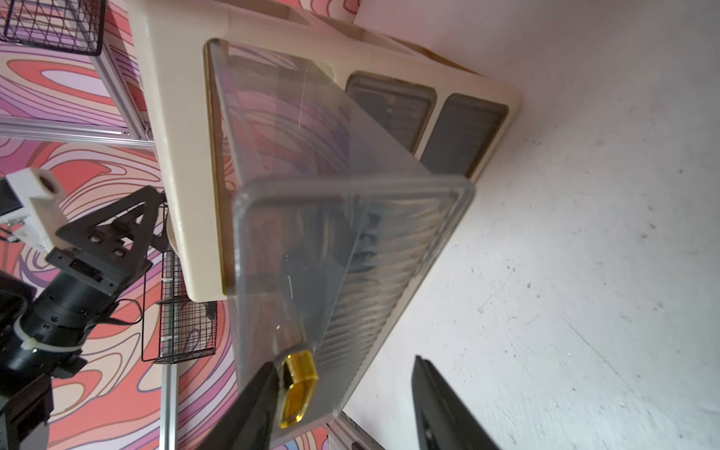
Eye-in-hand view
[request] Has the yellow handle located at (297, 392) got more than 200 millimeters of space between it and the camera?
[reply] No.
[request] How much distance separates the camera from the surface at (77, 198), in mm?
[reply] 606 millimeters.
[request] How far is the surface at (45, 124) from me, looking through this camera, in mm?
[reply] 589 millimeters.
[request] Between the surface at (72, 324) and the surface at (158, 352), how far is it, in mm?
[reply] 391 millimeters.
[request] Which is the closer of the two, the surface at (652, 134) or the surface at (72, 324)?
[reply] The surface at (652, 134).
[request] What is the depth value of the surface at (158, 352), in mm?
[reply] 575 millimeters.
